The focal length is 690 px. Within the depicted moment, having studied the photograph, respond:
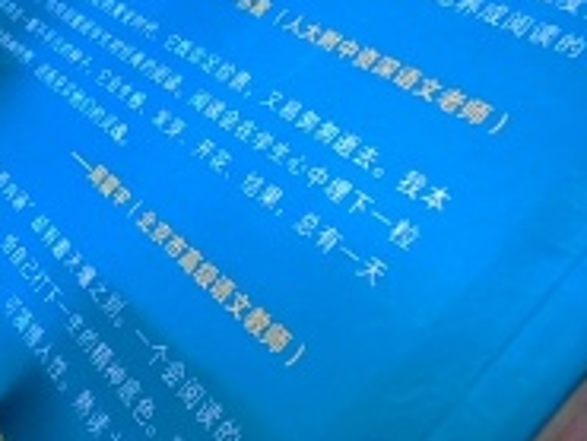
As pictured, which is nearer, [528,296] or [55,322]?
[528,296]

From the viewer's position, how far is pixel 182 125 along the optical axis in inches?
4.08

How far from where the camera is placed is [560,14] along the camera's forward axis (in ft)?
0.286

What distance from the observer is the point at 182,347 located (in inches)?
3.34

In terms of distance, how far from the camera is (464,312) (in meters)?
0.073

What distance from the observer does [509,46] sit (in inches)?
3.45

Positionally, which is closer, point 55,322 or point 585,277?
point 585,277

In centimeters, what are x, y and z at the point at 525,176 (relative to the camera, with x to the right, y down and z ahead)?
(2.6, -0.5, 7.8)

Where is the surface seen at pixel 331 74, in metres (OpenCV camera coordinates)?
(0.005, -0.020, 0.097)

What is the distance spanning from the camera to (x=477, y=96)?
0.086 meters

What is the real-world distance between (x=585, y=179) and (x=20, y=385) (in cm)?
7.5

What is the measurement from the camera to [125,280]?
3.67 inches

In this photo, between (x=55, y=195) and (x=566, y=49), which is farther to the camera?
(x=55, y=195)

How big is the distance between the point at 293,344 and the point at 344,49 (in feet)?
0.142

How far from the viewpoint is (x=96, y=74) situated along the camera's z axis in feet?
0.401

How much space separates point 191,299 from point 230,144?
24mm

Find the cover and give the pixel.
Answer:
(299,138)
